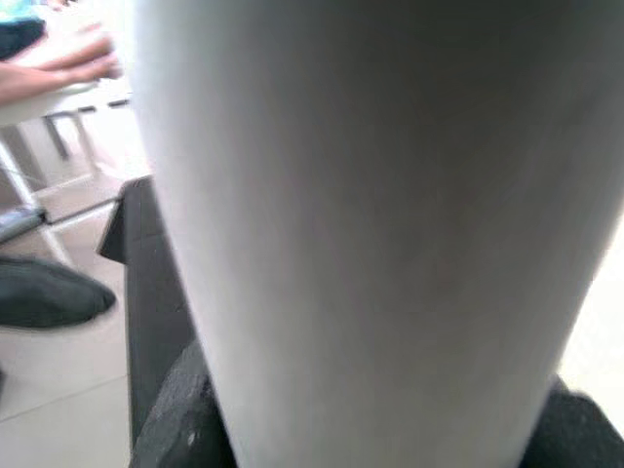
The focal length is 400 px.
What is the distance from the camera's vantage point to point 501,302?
4.9 centimetres

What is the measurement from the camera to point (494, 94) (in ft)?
0.126

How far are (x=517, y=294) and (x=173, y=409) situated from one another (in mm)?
53

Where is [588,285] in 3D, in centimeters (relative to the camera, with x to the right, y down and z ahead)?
(3.9, 0.8, 5.5)

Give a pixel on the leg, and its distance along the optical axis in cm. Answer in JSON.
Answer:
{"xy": [379, 223], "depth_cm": 4.4}

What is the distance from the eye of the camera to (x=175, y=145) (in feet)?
0.146

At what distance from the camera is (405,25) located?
3.6 cm

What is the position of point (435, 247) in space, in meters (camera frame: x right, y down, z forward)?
(0.014, 0.002, 0.045)

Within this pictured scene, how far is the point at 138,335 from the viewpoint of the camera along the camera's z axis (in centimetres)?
25.5

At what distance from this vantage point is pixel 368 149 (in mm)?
40

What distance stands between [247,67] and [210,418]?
0.053 meters

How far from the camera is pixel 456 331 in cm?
5.1

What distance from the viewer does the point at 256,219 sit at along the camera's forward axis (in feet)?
0.148

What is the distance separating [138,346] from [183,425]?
0.693 ft

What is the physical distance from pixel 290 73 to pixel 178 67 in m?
0.011
